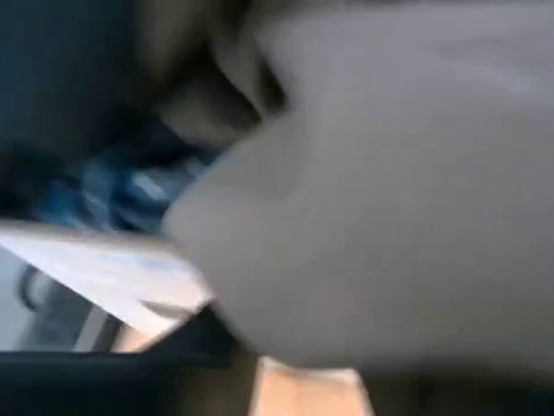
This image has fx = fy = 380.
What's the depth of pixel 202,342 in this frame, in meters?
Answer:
About 0.061 meters
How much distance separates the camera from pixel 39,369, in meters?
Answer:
About 0.034 meters
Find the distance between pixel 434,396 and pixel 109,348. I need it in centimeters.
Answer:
About 36.7 centimeters
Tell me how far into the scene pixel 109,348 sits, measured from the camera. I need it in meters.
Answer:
About 0.359 meters
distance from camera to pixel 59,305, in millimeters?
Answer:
About 409 millimeters
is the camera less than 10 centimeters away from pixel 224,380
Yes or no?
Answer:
Yes
